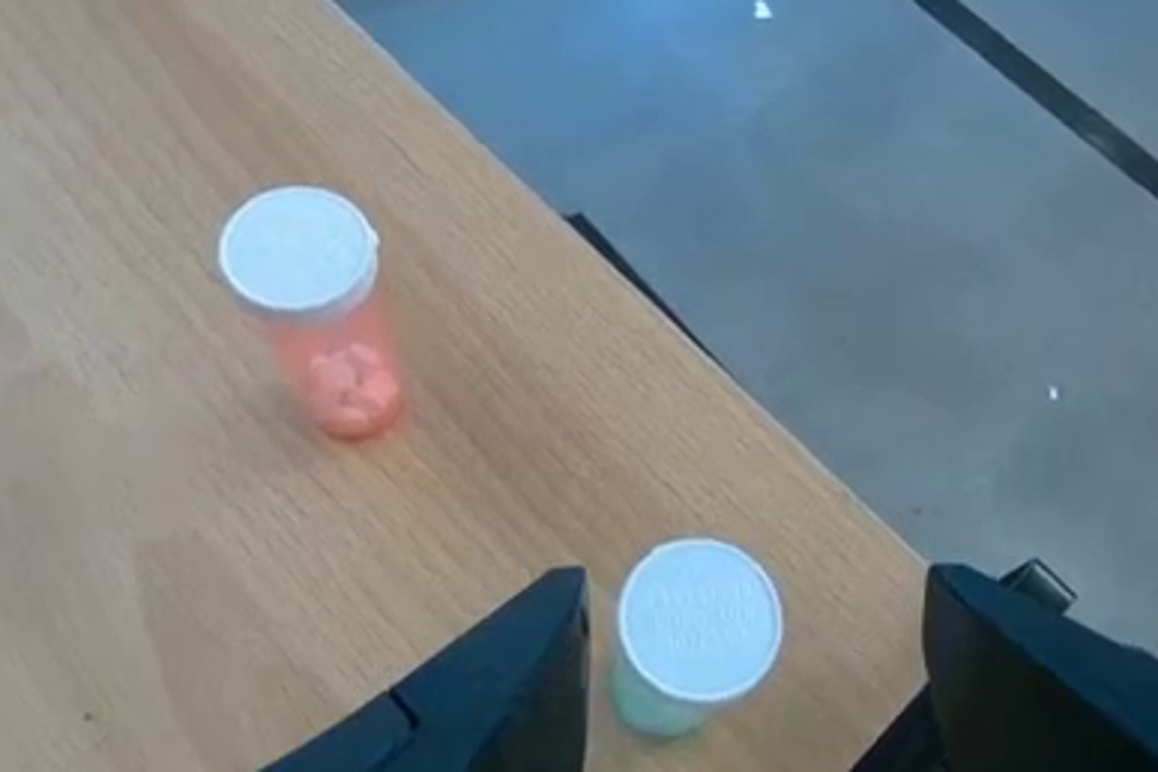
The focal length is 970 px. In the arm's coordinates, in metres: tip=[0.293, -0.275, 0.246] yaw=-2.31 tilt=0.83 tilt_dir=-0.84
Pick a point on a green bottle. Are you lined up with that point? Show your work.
Green bottle: pixel (692, 635)
Where the gripper would land if it went straight down: (717, 692)
Offset right in the picture ≈ -0.005 m
Offset up in the picture ≈ 0.008 m
Picture right, in the arm's axes = (cos(yaw), sin(yaw)) = (cos(-2.31), sin(-2.31)) = (-0.674, -0.739)
Picture up, in the arm's axes = (-sin(yaw), cos(yaw)) = (0.739, -0.674)
Move = offset right × picture right + offset up × picture up = -0.005 × (-0.674, -0.739) + 0.008 × (0.739, -0.674) = (0.009, -0.002) m
Target = tip + move = (0.293, -0.275) + (0.009, -0.002) = (0.302, -0.277) m
Length of the move = √(0.009² + (-0.002)²) = 0.009 m
Lined up (within 0.02 m)? 0.009 < 0.02, so yes
